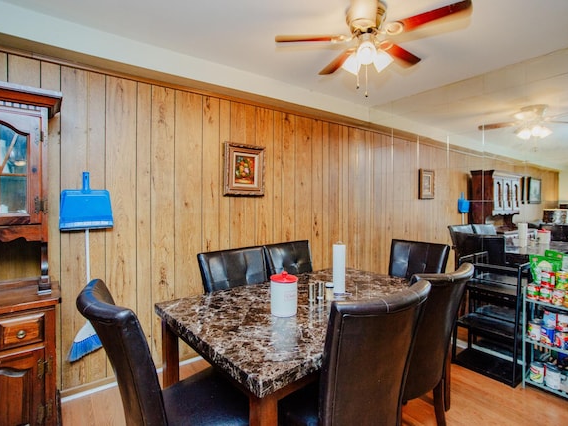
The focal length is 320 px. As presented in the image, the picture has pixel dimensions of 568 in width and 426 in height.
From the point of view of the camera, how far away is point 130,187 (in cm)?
236

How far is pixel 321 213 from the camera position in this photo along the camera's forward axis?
11.4 feet

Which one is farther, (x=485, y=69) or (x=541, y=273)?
(x=485, y=69)

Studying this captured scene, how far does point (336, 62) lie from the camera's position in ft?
6.60

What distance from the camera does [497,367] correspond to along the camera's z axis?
2.40 meters

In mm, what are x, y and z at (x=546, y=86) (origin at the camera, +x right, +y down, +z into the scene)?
(1977, -954, 2389)

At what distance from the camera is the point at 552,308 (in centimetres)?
219

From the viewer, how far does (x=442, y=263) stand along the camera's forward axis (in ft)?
7.32

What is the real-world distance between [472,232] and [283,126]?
2005 mm

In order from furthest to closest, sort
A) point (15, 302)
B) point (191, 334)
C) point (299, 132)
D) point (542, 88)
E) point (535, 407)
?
point (299, 132)
point (542, 88)
point (535, 407)
point (15, 302)
point (191, 334)

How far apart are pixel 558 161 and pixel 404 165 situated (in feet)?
4.95

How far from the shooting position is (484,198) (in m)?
2.80

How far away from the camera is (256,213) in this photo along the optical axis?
9.86 ft

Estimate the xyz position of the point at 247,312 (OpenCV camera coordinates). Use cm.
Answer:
(-17, 46, 151)

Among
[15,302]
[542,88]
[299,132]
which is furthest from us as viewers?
[299,132]

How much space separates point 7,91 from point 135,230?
1084mm

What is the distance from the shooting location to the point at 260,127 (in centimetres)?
302

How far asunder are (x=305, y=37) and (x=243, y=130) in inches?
52.1

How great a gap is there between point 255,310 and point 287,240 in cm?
171

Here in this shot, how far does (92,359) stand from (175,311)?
1.21 m

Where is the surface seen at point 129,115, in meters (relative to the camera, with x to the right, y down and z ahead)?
(-1.11, -0.70, 2.34)

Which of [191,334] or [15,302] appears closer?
[191,334]

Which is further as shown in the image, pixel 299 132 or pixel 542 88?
pixel 299 132
